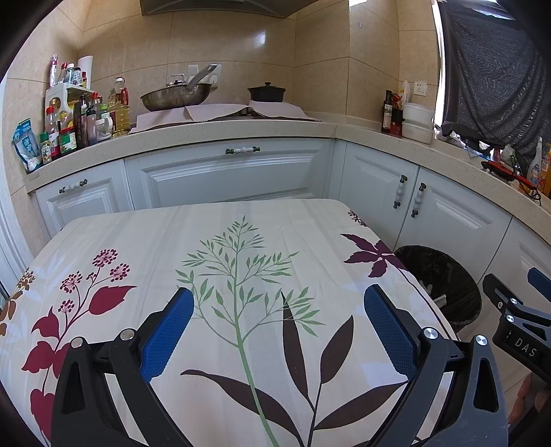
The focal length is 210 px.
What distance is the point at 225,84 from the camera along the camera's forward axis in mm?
943

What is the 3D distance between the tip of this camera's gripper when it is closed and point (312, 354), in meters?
0.108

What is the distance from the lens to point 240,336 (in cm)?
19.7

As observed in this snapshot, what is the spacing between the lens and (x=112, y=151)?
43.8cm

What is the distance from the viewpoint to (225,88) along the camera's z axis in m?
0.957

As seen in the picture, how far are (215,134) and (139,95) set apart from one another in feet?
2.285

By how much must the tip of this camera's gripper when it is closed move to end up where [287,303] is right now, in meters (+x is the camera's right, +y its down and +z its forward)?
(0.011, 0.052, 0.110)

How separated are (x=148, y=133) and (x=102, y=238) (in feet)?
1.083

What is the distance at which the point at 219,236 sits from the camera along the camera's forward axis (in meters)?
0.355

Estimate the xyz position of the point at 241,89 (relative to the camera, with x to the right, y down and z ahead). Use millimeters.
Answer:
(-209, -808, 1003)

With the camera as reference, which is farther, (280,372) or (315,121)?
(315,121)

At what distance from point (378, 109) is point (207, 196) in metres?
0.979

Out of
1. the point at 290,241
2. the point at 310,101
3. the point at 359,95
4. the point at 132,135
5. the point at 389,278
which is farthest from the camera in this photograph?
the point at 310,101

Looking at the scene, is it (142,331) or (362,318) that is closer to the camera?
(142,331)

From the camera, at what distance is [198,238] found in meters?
0.345

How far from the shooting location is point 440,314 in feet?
0.690

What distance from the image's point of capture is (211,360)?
6.65 inches

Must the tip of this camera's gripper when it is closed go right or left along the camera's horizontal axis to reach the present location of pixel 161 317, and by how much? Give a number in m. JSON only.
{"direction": "left", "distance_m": 0.052}

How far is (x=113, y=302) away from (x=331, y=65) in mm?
1211

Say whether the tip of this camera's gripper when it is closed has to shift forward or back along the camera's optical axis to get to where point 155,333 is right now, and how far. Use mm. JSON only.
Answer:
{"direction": "back", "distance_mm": 61}

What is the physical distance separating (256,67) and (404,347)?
135.7cm

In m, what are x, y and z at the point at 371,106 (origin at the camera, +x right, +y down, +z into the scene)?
(0.482, -0.646, 0.884)

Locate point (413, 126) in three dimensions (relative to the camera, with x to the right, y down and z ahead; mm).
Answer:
(662, -510, 789)

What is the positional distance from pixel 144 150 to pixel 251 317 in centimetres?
56.0

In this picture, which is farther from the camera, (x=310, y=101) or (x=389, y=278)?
(x=310, y=101)

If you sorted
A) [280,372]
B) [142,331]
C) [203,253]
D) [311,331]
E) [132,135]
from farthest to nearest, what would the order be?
1. [132,135]
2. [203,253]
3. [311,331]
4. [280,372]
5. [142,331]

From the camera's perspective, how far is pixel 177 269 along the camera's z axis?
0.274 m
